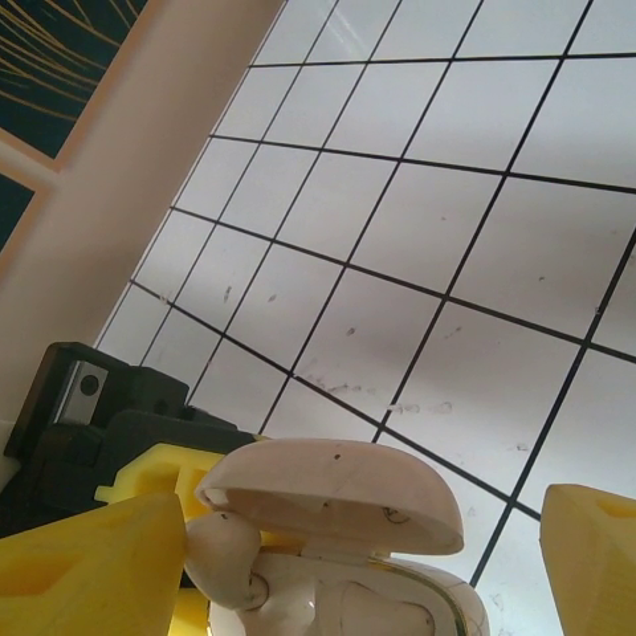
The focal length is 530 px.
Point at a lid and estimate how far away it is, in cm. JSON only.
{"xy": [371, 496], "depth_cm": 8.3}
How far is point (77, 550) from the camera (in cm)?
7.0
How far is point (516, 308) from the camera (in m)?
0.334
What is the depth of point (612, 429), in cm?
27.8
